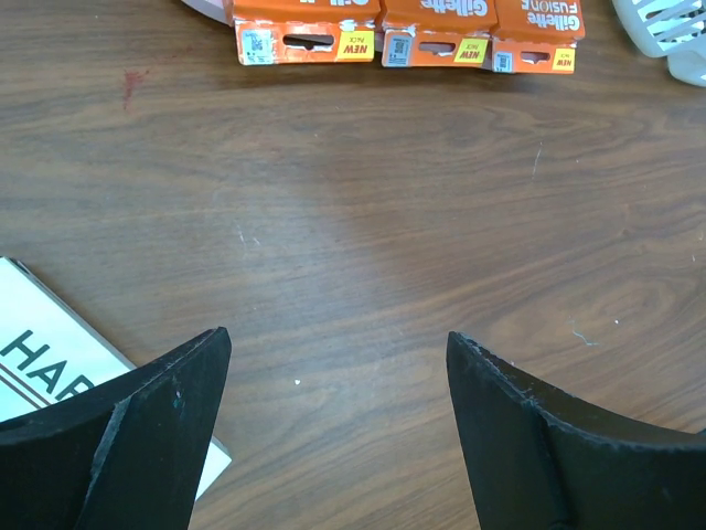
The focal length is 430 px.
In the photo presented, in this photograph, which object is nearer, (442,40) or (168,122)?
(168,122)

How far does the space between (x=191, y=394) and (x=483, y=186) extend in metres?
0.33

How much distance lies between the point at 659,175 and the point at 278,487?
1.718 ft

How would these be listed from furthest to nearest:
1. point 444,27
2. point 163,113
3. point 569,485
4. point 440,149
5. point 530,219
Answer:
1. point 530,219
2. point 440,149
3. point 444,27
4. point 163,113
5. point 569,485

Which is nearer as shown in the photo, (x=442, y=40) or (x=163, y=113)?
(x=163, y=113)

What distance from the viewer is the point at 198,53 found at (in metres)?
0.29

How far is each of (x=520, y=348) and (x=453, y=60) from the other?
10.08 inches

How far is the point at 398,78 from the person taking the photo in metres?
0.35

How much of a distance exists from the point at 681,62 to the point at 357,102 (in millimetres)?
407

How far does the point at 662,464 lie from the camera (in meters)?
0.04

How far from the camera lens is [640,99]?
0.49 metres

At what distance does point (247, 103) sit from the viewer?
0.984 feet

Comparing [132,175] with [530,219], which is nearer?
[132,175]

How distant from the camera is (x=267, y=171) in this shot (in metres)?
0.30

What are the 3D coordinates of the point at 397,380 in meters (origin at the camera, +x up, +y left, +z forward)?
(-0.089, -0.030, 0.341)

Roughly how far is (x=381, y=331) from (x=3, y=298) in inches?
9.18

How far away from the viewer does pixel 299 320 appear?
31.0 centimetres

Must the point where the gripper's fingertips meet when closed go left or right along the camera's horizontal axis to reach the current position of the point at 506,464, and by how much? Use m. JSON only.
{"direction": "right", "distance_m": 0.039}

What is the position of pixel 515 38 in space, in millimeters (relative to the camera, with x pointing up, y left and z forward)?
(187, -126, 345)

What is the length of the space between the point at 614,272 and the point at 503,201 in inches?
6.62

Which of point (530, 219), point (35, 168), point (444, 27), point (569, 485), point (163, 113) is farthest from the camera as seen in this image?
point (530, 219)

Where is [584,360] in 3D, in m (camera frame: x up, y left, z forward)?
(-0.093, -0.227, 0.432)

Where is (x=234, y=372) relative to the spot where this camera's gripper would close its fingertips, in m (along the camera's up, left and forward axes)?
(-0.046, 0.077, 0.141)

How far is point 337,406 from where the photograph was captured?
319 mm

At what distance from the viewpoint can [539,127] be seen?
41.9 centimetres

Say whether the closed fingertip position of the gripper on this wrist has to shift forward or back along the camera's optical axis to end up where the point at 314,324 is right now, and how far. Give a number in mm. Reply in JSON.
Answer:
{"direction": "forward", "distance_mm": 166}

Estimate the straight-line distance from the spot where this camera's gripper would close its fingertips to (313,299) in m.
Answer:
0.17
